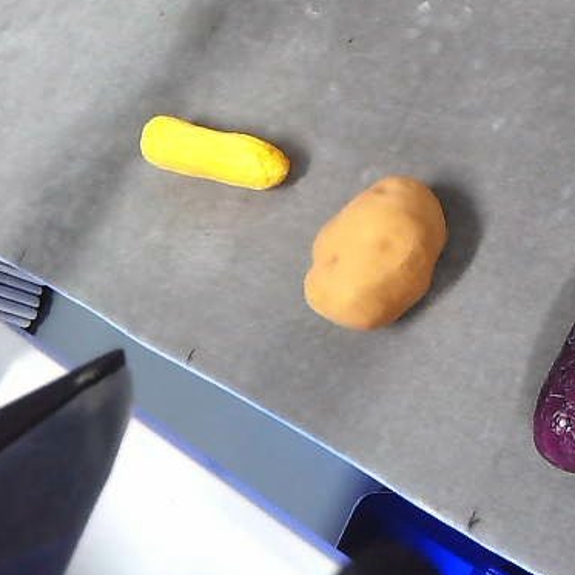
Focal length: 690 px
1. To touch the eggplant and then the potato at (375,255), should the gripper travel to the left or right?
left
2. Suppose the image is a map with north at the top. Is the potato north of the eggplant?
yes
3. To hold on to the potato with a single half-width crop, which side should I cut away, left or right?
left
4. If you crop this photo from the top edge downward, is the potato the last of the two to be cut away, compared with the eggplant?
no
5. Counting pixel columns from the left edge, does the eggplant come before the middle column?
no
